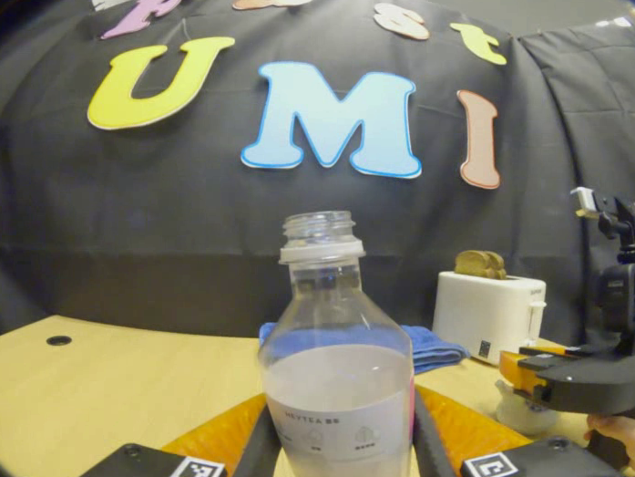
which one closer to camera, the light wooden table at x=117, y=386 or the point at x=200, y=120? The light wooden table at x=117, y=386
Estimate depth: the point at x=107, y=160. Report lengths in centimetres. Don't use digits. Fifty-two centimetres
